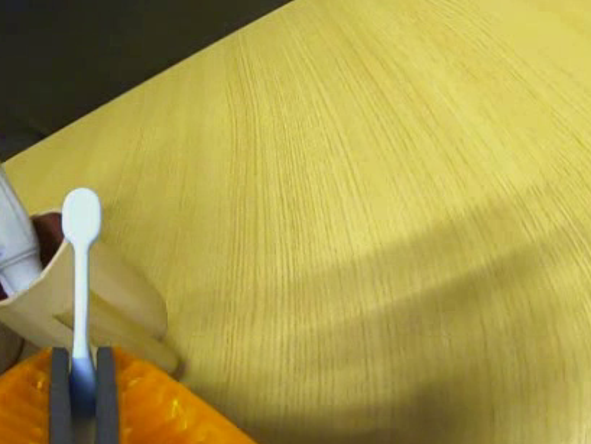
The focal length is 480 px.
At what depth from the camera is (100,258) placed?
0.22 metres

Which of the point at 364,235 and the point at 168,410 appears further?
the point at 364,235

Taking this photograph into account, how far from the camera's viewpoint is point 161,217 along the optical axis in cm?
35.5

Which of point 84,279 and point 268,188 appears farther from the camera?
point 268,188

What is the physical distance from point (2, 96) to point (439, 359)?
0.61 metres

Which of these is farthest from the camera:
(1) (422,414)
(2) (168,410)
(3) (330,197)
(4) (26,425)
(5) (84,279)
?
(3) (330,197)

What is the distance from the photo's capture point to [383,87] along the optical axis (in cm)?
33.3

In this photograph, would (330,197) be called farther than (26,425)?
Yes

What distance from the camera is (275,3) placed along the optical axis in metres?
0.51

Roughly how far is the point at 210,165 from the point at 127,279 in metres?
0.16

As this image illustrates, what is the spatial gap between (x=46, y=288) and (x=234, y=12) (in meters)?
0.45

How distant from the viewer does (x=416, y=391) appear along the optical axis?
0.19 m

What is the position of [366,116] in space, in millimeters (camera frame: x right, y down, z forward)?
(54, -79, 323)

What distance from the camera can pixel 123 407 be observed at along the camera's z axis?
11.1 centimetres

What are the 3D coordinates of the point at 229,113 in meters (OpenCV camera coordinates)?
(-0.058, -0.111, 0.415)

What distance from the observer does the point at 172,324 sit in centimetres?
27.1

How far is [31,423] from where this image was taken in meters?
0.09

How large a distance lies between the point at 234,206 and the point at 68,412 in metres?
0.24

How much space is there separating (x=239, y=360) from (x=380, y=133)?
0.582 feet

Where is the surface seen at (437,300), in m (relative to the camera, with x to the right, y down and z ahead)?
(0.070, 0.041, 0.212)

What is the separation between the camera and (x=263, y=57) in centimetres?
45.4

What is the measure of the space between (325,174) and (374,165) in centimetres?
3.5

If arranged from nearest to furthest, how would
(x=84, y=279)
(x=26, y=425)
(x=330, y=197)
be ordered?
(x=26, y=425) < (x=84, y=279) < (x=330, y=197)
